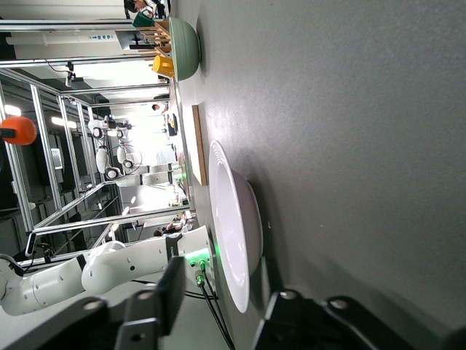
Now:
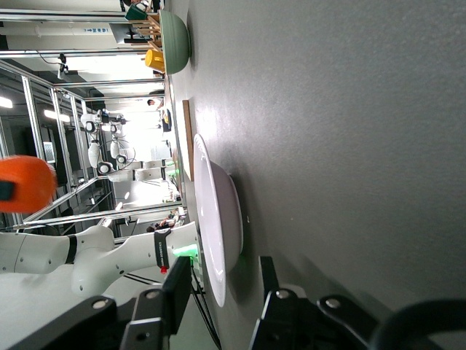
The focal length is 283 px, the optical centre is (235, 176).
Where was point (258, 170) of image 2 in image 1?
[281, 176]
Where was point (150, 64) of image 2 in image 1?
[158, 70]
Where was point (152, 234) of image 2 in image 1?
[163, 239]
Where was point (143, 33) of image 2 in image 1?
[149, 39]
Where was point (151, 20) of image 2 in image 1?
[158, 26]
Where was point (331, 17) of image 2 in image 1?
[368, 27]
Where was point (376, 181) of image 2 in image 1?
[421, 191]
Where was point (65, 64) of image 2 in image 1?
[72, 72]
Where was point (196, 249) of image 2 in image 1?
[208, 253]
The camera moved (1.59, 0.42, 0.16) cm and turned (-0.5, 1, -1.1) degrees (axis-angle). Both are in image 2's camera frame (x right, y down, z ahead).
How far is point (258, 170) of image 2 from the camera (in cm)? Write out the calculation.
In image 1: (281, 176)
Lens distortion: small
Corrected for the turn = (281, 176) rotated by (0.5, -1, 1.1) degrees = (276, 174)
Disparity in x = 276 - 258 = 18 px
Pixels from centre = 276 - 235 = 41 px
Depth = (focal length · move right - pixels from centre · move ahead) / disparity = (283 · 1.59 - 41 · 0.16) / 18 = (449.97 - 6.56) / 18 = 443.41 / 18 = 24.6 cm
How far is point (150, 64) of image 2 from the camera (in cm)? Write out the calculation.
In image 1: (158, 70)
Lens distortion: small
Corrected for the turn = (158, 70) rotated by (0.5, -1, 1.1) degrees = (154, 65)
Disparity in x = 154 - 150 = 4 px, too small to triangulate
Estimated depth ≈ 104.5 cm
